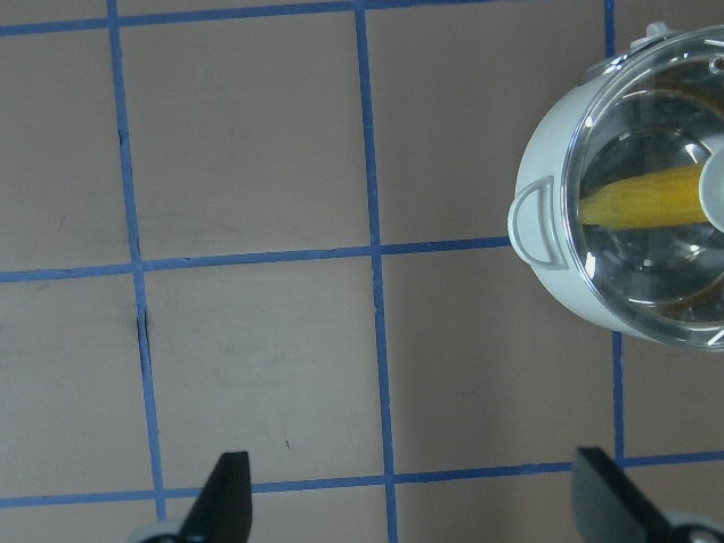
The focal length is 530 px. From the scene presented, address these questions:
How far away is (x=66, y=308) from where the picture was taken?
1.756 ft

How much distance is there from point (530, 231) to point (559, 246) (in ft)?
0.102

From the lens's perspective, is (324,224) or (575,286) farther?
(324,224)

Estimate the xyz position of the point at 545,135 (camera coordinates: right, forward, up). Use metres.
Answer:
(0.157, 0.448, 0.117)

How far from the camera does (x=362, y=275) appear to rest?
53.1 cm

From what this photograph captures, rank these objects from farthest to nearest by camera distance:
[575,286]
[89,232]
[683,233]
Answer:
[89,232] > [683,233] > [575,286]

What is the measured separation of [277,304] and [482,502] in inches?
11.72

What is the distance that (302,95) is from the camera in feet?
1.695

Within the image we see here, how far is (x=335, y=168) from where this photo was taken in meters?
0.523

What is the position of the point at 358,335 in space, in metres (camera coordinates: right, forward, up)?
(-0.003, 0.537, -0.066)

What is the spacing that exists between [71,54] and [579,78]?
0.498 meters

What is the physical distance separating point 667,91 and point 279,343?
0.427 meters

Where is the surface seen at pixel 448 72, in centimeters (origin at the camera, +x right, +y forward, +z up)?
(8.5, 51.4, 19.5)

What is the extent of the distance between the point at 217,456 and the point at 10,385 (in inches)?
8.79

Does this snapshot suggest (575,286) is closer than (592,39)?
Yes

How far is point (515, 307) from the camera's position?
534 mm

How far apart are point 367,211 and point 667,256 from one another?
0.286 m

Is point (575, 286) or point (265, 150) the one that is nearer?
point (575, 286)

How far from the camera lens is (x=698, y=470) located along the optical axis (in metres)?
0.547

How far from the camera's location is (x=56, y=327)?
53.7cm

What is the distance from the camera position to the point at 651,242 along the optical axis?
489 mm

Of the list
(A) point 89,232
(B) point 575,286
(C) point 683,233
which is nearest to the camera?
(B) point 575,286

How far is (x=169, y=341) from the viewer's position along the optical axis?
538 millimetres
